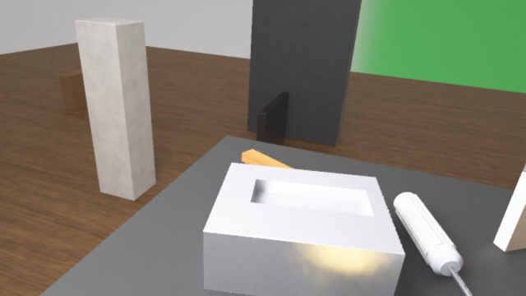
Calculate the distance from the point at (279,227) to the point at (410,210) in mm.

107 millimeters

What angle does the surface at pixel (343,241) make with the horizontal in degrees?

0°

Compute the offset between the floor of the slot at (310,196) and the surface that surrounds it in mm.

8 millimeters

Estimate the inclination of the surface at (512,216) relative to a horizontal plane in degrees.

90°

